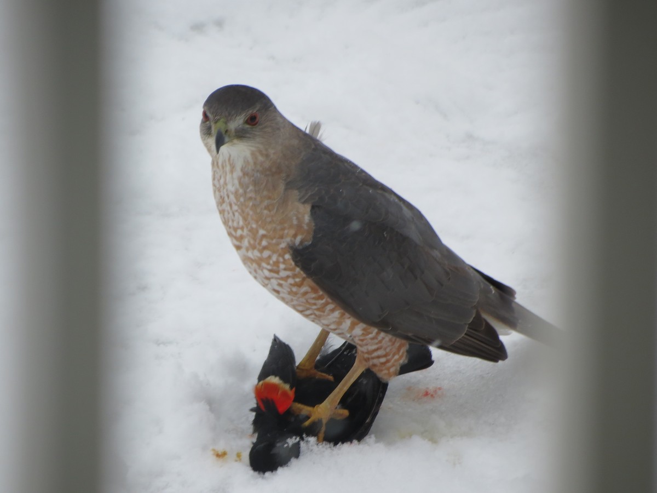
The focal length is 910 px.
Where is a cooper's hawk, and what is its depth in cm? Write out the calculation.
Position in the image: (345, 246)
Edge pixels: (200, 125), (502, 359)
Size in the image = √((502 - 200)² + (359 - 125)²) = 382 px
True size ≈ 30.0 cm
Depth = focal length × true size / size in the image = 910 × 30.0 / 382 = 71.5 cm
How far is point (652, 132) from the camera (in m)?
0.459
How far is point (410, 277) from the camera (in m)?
0.729
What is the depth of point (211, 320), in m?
0.817
